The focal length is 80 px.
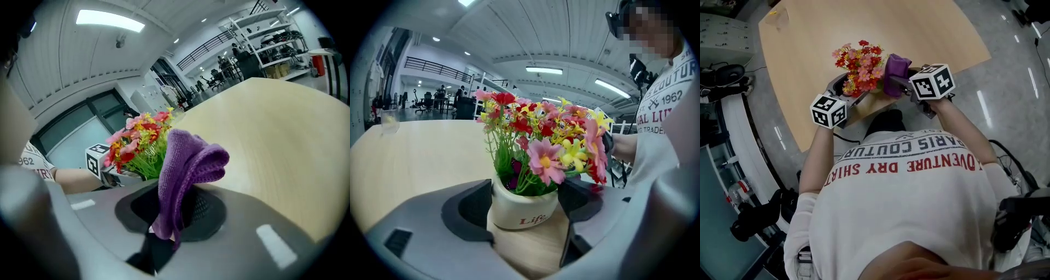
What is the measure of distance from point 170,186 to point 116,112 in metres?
2.95

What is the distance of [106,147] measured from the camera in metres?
0.22

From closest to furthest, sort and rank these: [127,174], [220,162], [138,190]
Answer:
[138,190] → [220,162] → [127,174]

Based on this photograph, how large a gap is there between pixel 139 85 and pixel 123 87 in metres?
0.69

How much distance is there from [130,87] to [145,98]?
0.91 metres

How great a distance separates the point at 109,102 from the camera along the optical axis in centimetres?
214.6

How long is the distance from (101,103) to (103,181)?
2935 millimetres

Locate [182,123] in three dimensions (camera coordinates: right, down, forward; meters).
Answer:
(0.076, -0.133, 0.687)

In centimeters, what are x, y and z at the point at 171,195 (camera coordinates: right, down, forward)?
(-0.2, 6.2, 8.1)

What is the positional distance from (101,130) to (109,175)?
8.074 ft

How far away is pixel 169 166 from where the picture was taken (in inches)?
3.08

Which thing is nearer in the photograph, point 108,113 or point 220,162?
point 220,162

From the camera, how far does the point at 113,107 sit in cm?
220.4

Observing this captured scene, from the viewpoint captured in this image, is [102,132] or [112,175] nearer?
[112,175]

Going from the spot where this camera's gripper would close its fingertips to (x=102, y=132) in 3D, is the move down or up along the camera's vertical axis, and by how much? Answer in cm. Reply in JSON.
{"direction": "up", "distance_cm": 22.8}

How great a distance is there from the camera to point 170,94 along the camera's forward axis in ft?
10.75

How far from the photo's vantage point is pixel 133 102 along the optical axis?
7.316 feet

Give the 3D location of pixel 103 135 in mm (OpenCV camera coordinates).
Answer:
(-1890, -86, 1828)

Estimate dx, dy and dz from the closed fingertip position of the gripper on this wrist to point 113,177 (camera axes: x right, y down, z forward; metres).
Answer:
(-0.130, 0.036, 0.051)

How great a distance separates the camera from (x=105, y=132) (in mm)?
1896

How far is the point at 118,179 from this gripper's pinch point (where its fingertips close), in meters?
0.13

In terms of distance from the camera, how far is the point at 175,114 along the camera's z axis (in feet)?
2.64

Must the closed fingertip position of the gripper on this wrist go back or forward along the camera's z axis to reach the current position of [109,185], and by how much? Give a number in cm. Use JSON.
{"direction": "forward", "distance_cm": 6.3}

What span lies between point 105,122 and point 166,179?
2627 mm

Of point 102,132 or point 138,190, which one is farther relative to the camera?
point 102,132

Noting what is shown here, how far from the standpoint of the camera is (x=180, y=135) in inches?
3.22

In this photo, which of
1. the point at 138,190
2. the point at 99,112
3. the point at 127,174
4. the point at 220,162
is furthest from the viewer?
the point at 99,112
